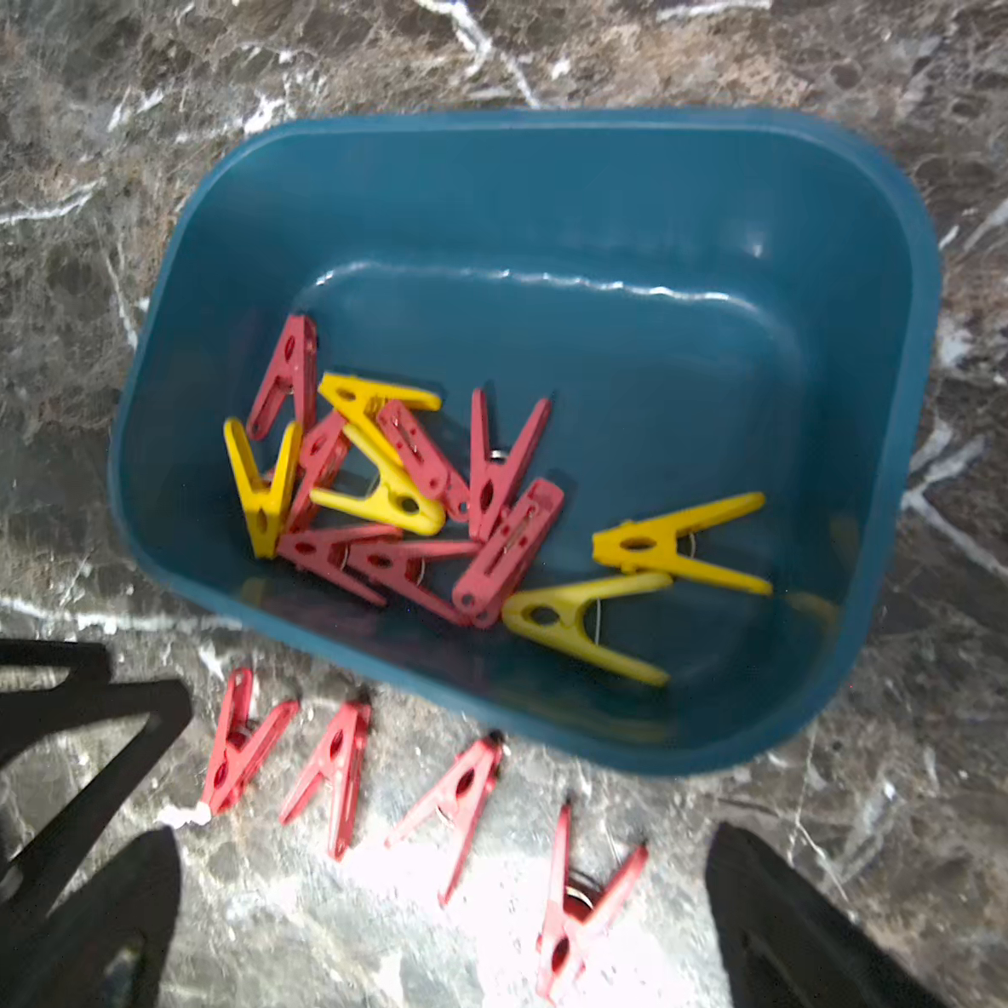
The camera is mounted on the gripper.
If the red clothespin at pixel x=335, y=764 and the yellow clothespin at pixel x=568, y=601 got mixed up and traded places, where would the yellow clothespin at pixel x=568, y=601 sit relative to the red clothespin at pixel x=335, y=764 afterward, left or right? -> left
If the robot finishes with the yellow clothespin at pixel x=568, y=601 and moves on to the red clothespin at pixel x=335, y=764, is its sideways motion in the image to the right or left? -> left
